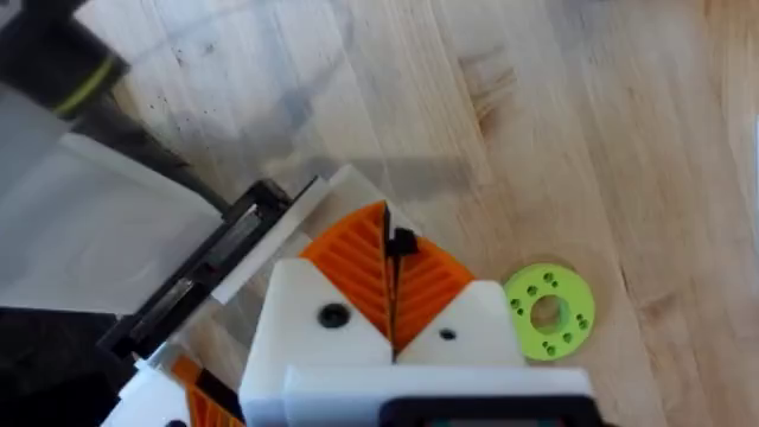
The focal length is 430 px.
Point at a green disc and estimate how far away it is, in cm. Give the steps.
Position in the image: (543, 280)
Opposite edges: (538, 264), (566, 353)
Span in pixels = √((566 - 538)² + (353 - 264)²) = 93 px
Physical span ≈ 8.8 cm
Depth = focal length × physical span / span in pixels = 430 × 8.8 / 93 = 40.7 cm
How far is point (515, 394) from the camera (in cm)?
9.7
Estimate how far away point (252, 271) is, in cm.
19.3
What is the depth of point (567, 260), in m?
0.410
